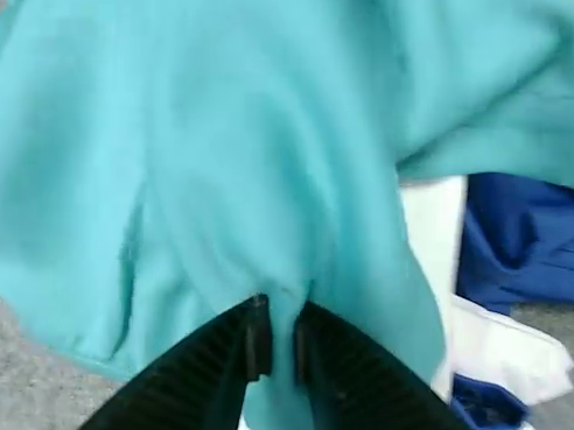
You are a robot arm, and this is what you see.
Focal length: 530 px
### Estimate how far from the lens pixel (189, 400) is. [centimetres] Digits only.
9

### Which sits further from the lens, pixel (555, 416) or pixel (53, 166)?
pixel (555, 416)

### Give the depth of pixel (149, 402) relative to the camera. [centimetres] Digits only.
9

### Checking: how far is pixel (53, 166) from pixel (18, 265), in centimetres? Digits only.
3

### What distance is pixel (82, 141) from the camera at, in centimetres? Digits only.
14

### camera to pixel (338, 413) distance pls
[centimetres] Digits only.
9

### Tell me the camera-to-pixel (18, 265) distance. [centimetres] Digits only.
15

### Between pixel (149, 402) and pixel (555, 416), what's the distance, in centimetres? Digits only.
18

